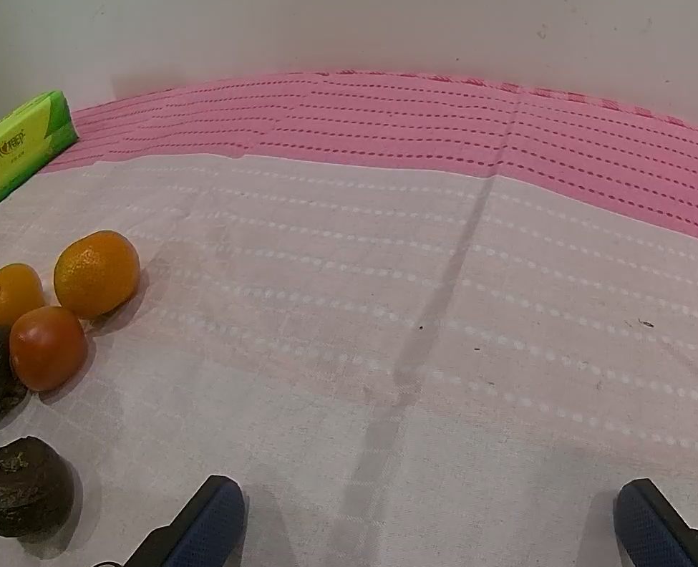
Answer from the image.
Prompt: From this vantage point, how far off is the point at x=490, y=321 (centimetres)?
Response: 14.1

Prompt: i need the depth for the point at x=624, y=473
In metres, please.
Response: 0.096

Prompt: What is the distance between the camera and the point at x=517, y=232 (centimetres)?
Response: 17.2

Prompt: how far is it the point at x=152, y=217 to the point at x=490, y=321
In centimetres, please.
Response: 18.1

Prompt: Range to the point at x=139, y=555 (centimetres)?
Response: 6.8

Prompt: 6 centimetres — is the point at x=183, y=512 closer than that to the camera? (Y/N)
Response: N

